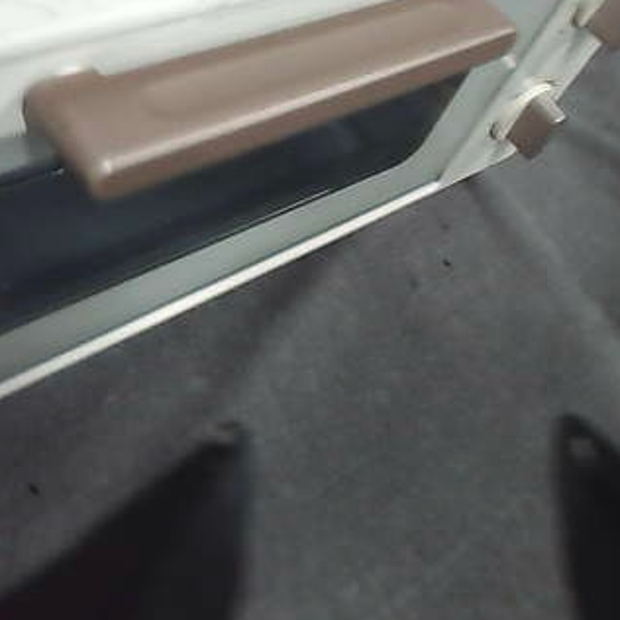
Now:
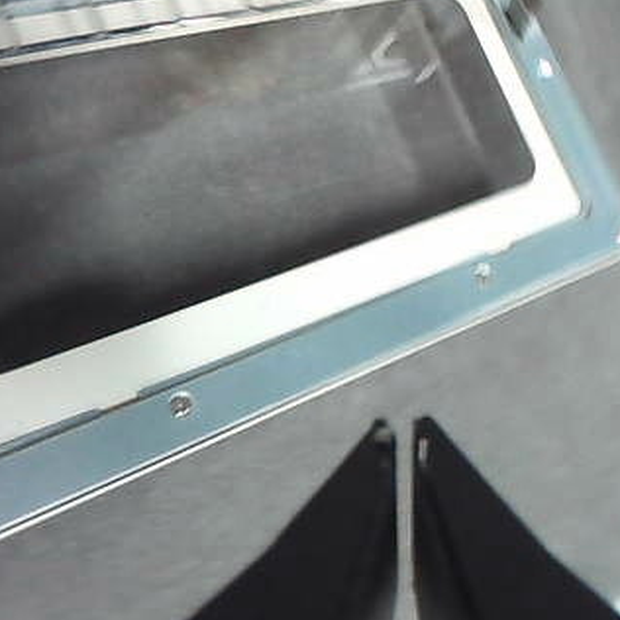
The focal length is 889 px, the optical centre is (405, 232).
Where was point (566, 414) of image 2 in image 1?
out of view
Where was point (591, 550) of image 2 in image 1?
out of view
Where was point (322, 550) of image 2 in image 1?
on the gripper
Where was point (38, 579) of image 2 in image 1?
out of view
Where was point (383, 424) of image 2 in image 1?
on the gripper
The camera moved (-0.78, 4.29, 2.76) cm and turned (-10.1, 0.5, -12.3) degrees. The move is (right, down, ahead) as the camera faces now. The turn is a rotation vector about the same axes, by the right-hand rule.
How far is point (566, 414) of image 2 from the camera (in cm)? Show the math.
Match in image 1: out of view, so can't triangulate
Estimated depth ≈ 38.1 cm
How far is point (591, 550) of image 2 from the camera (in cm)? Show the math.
Match in image 1: out of view, so can't triangulate
Estimated depth ≈ 36.5 cm
